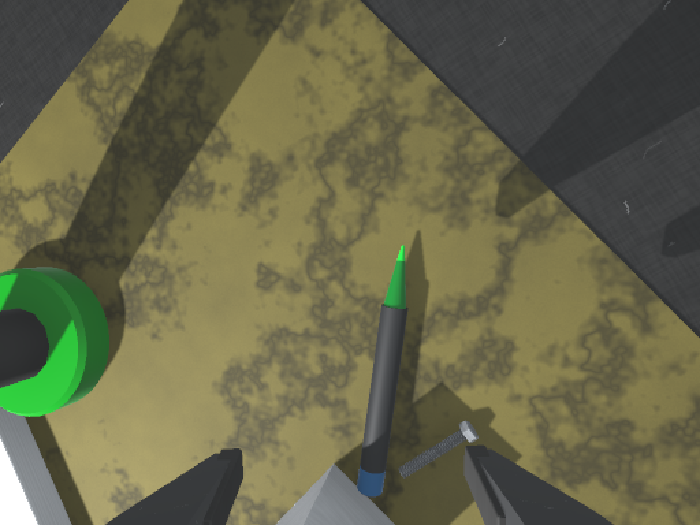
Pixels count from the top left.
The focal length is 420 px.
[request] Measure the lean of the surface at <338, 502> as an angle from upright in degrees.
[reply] 0 deg
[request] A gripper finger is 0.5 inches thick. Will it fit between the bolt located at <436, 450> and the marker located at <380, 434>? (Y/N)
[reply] N
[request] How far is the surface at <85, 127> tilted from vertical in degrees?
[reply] 90 deg
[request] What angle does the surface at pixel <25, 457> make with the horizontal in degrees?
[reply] 90 deg
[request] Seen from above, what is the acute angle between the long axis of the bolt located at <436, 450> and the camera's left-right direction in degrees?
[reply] 37 deg
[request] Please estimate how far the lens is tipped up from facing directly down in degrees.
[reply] 13 deg
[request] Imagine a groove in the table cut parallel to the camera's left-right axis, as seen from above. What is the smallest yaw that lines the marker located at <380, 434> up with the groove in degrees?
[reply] 82 deg
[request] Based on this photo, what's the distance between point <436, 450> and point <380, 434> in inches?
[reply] 1.2 inches
